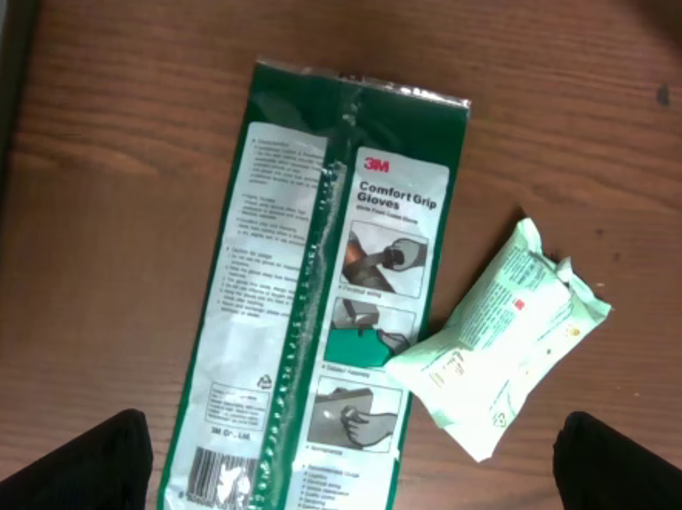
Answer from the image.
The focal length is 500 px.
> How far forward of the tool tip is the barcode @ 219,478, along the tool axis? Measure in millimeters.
126 mm
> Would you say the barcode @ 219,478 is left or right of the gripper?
Left
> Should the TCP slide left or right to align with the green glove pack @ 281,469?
Left
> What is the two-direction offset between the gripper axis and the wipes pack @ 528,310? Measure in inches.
4.0 in right, 3.1 in down
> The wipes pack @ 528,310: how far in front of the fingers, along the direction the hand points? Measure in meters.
0.175 m
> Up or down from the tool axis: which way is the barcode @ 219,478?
Down
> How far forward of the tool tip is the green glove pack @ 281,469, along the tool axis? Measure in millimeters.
131 mm
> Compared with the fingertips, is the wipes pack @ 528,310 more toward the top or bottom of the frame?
Top
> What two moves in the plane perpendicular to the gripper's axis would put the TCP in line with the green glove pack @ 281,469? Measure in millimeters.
38 mm left, 157 mm down
